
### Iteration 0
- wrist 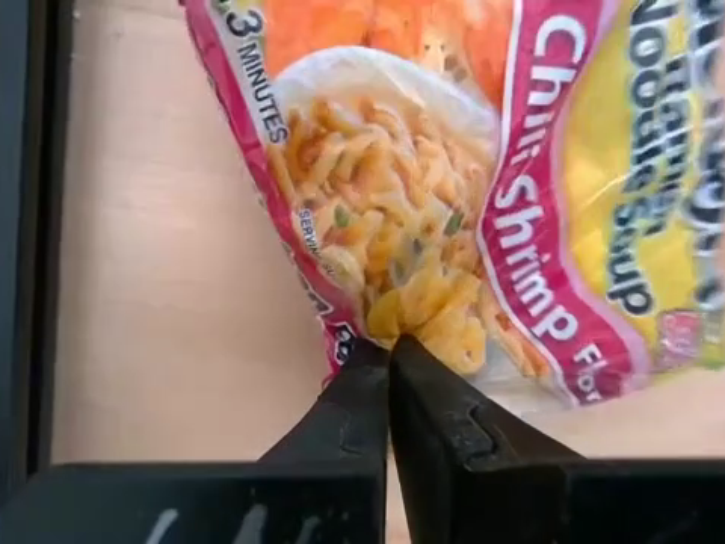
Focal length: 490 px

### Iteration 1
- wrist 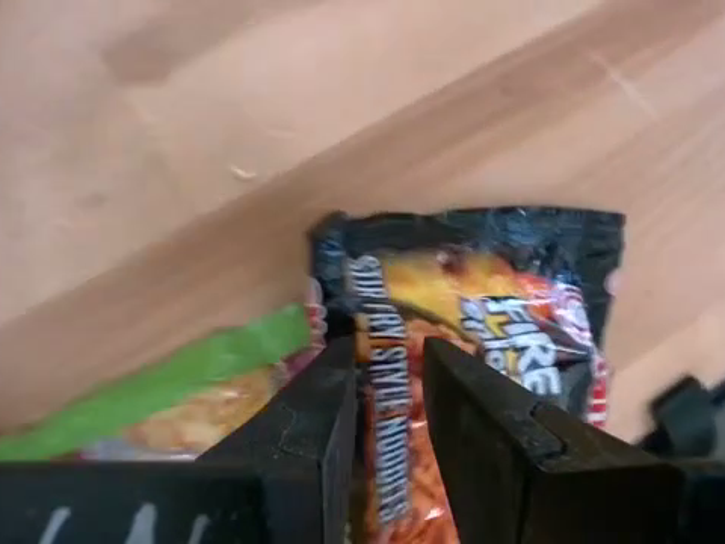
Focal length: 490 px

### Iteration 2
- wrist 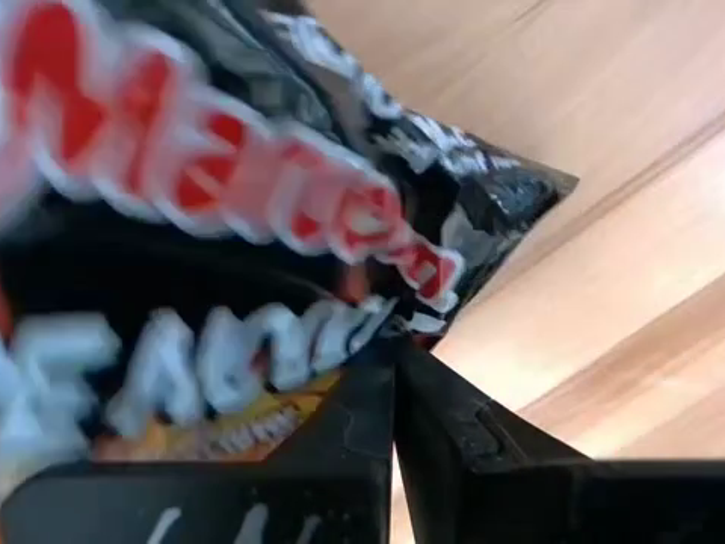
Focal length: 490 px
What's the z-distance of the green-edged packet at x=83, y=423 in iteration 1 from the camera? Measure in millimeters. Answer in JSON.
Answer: {"answer_mm": 132}
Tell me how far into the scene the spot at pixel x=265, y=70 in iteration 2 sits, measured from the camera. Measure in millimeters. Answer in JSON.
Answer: {"answer_mm": 79}
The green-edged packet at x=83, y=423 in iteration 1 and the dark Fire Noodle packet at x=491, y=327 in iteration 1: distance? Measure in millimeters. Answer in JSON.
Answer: {"answer_mm": 117}
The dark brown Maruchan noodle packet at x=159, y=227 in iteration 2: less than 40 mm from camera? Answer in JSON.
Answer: {"answer": false}
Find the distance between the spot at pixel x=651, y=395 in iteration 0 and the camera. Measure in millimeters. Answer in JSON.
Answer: {"answer_mm": 151}
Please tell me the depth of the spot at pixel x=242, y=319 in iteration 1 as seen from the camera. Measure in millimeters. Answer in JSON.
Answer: {"answer_mm": 145}
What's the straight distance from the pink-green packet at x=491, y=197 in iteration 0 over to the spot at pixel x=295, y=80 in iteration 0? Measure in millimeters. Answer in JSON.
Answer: {"answer_mm": 49}
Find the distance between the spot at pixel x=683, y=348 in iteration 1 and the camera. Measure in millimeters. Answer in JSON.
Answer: {"answer_mm": 223}
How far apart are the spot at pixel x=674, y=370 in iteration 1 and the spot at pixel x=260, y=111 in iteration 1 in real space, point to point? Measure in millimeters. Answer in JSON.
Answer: {"answer_mm": 214}
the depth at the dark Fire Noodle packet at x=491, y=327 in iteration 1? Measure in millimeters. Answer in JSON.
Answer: {"answer_mm": 137}
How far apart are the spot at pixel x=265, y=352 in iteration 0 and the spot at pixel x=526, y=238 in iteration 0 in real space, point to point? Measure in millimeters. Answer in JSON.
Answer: {"answer_mm": 72}
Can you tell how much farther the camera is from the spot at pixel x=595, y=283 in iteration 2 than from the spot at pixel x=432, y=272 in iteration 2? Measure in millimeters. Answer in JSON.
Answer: {"answer_mm": 27}
